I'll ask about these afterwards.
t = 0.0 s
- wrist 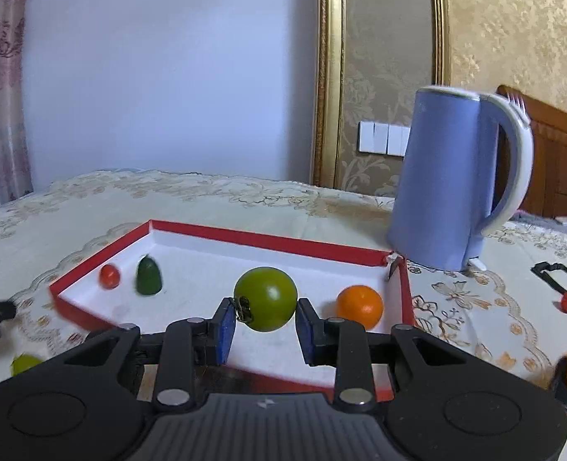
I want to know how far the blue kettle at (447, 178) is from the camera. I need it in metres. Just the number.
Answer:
0.341
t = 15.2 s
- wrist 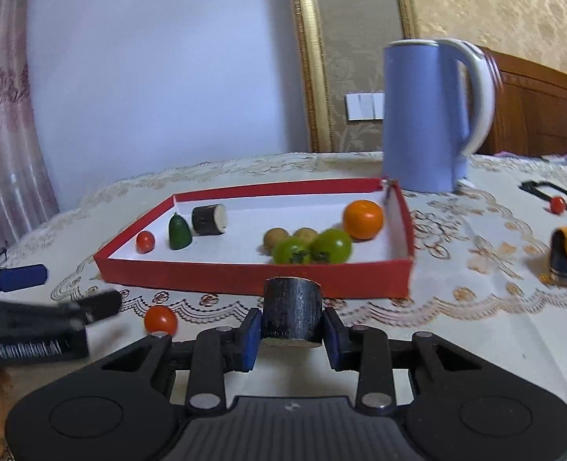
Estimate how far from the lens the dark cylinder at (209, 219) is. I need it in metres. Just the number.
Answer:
0.333
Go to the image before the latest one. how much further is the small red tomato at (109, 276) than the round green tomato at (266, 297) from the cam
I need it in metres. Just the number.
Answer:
0.161
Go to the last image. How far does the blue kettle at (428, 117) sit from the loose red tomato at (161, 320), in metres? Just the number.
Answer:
0.402
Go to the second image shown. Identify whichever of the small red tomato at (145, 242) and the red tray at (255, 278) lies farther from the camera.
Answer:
small red tomato
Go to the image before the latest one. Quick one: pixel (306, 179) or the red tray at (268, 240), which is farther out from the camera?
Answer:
pixel (306, 179)
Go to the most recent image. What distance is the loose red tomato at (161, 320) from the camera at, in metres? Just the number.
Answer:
0.196
